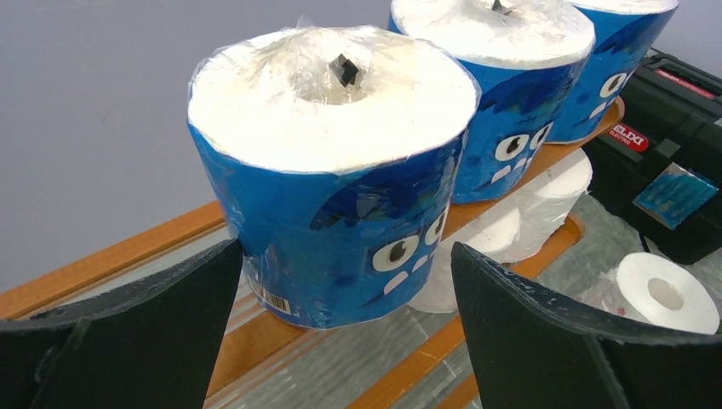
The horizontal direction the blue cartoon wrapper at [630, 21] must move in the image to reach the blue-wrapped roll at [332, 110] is left.
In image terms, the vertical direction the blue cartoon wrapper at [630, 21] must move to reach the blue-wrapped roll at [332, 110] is down.
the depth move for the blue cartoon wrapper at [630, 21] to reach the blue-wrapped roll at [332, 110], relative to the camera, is closer
